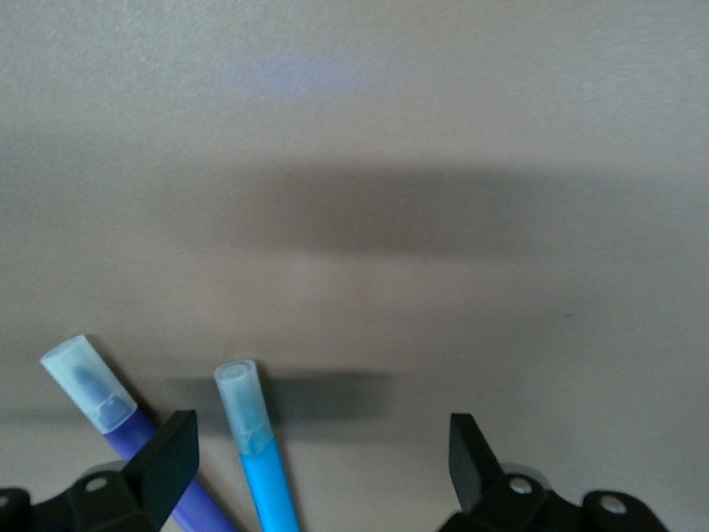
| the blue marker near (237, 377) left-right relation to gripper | left |
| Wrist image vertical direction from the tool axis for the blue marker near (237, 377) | up |
